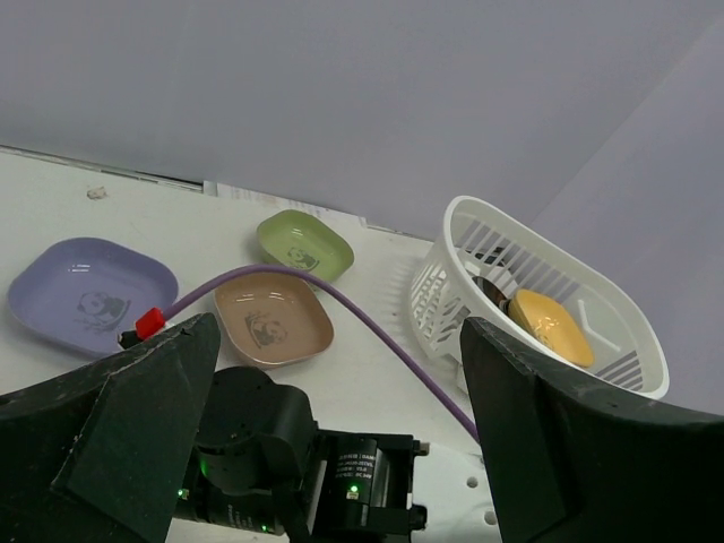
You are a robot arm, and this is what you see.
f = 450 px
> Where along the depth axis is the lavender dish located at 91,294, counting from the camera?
approx. 49.6 cm
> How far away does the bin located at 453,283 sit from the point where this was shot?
approx. 59.7 cm
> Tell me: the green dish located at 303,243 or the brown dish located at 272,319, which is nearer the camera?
the brown dish
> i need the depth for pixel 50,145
approx. 64.2 cm
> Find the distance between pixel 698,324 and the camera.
approx. 73.9 cm
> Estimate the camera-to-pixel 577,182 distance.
approx. 96.9 cm
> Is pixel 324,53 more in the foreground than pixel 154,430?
no
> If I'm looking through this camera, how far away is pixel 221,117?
approx. 68.4 cm
